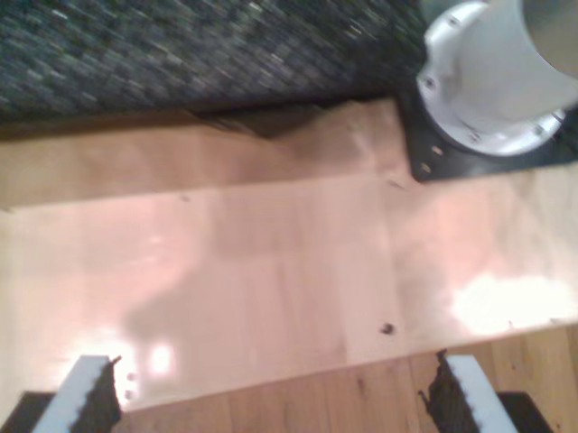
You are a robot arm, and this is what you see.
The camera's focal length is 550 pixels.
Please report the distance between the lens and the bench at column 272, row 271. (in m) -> 0.39 m
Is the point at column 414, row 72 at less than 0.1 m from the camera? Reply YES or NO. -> NO
